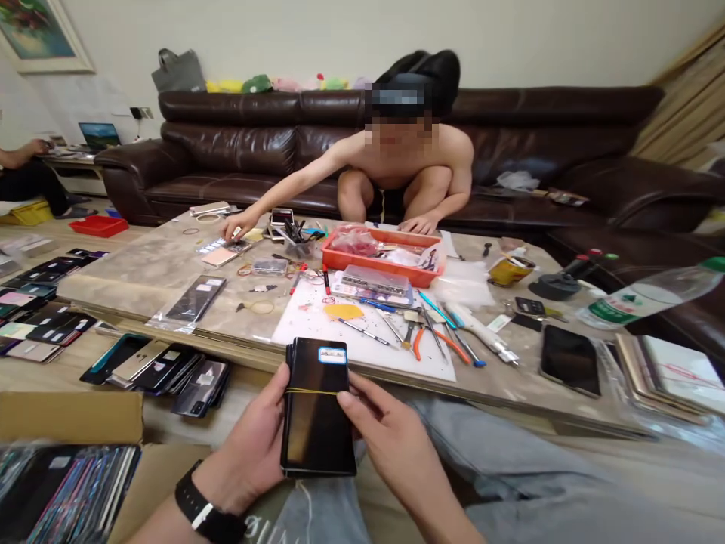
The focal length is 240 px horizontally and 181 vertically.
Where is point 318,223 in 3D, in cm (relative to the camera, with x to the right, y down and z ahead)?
(-17.1, -24.4, 88.6)

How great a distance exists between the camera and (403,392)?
1.724ft

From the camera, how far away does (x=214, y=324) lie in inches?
16.86

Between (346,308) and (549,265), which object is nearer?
(346,308)

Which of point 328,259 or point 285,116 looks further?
point 285,116

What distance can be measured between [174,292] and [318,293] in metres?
0.354

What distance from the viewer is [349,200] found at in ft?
3.116

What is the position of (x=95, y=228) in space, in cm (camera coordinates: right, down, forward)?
(-162.7, -36.1, 104.6)

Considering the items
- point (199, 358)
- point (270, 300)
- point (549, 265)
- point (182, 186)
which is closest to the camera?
point (270, 300)

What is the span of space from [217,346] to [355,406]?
490 mm

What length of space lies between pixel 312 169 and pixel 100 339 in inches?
44.80

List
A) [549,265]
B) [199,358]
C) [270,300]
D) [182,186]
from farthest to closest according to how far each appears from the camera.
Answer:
1. [182,186]
2. [549,265]
3. [199,358]
4. [270,300]

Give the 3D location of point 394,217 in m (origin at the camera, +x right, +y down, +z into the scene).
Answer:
(0.132, -0.339, 1.216)

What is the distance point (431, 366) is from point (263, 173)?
1.667m

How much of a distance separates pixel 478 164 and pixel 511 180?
20.7 cm

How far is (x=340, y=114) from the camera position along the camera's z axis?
4.146 ft

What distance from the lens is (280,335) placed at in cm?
43.5

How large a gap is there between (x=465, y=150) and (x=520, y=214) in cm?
61.6

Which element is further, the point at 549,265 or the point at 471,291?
the point at 549,265

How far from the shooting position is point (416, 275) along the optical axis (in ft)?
2.084

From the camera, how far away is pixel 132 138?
1.359m

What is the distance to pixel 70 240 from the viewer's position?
3.302 ft

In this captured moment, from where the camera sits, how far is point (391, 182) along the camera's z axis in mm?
1029
